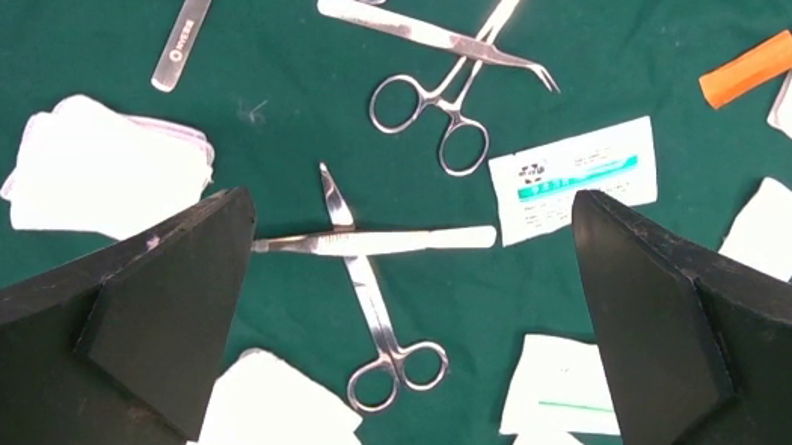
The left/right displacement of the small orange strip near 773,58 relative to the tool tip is 20 centimetres right.
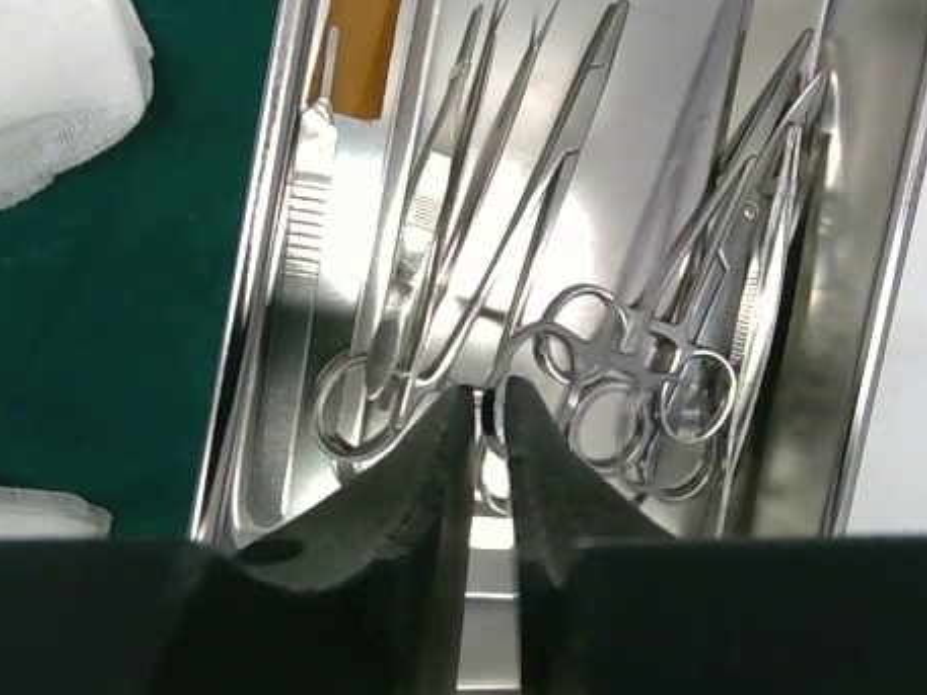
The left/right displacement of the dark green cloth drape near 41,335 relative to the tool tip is 11 centimetres left.
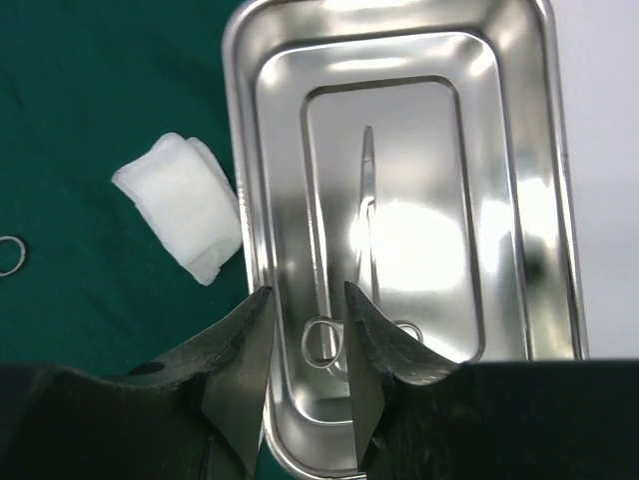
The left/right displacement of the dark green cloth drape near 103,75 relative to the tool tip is 13 centimetres left.
